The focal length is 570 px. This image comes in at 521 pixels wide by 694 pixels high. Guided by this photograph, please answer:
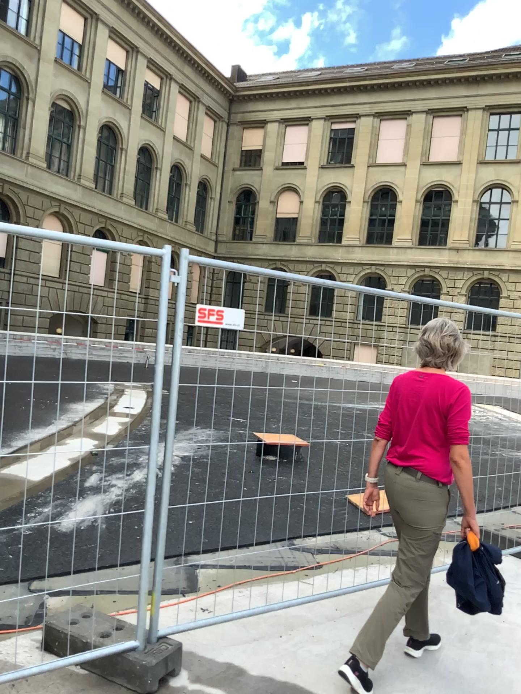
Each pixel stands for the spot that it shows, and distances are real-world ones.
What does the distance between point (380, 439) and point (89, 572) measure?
77.8 inches

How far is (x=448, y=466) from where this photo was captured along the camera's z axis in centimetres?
271

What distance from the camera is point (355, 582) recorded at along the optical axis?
12.4ft

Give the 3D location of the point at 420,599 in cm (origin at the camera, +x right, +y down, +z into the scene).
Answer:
(79, 126, 284)

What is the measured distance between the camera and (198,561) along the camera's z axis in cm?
393

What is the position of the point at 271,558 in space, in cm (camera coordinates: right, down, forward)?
(7, 155, 416)

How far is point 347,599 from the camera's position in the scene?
11.5 ft

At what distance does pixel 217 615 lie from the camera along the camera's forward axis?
316 centimetres

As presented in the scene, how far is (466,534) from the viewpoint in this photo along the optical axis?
2695mm

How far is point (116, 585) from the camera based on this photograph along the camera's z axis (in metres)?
3.47

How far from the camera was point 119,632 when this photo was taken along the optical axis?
9.05 feet

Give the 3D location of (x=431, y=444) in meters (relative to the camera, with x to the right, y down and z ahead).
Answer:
(0.82, 0.48, 2.76)

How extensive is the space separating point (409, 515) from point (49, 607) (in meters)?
1.86

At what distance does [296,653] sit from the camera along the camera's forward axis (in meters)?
2.93
